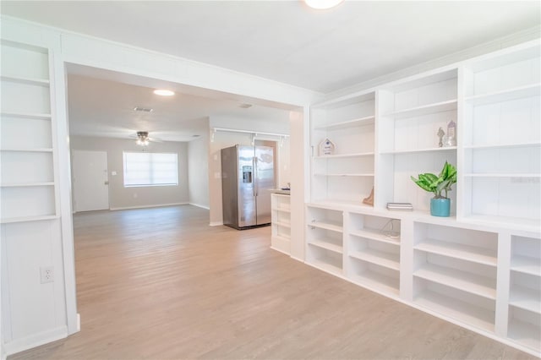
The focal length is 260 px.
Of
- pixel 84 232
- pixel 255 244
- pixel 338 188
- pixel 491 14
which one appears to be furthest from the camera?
pixel 84 232

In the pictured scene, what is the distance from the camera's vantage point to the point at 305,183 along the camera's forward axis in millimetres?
3504

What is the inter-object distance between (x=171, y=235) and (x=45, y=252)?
3243mm

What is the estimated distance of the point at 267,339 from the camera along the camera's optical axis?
77.9 inches

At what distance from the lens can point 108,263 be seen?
3598 millimetres

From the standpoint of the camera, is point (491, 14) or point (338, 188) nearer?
point (491, 14)

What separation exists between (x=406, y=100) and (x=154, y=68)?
8.29 feet

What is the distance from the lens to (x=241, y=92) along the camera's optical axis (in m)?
2.88

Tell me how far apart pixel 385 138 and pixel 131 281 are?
3.26m

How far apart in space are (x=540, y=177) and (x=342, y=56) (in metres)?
1.87

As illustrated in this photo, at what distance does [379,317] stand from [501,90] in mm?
2143

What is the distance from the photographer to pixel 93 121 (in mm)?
5797

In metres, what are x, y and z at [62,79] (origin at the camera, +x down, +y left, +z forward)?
(-0.75, 1.54, 1.94)

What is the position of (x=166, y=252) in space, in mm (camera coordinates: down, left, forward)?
(1122, 1621, 4055)

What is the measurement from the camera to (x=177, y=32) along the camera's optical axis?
2008 millimetres

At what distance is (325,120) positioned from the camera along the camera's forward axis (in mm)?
3605

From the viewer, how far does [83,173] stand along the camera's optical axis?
316 inches

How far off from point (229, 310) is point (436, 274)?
75.4 inches

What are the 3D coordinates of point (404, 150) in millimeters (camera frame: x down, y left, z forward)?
(-283, -1302, 2537)

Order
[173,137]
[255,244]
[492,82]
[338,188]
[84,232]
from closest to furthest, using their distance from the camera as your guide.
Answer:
[492,82]
[338,188]
[255,244]
[84,232]
[173,137]

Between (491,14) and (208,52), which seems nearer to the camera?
(491,14)

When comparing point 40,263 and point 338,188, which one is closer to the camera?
point 40,263

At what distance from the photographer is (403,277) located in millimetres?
2475
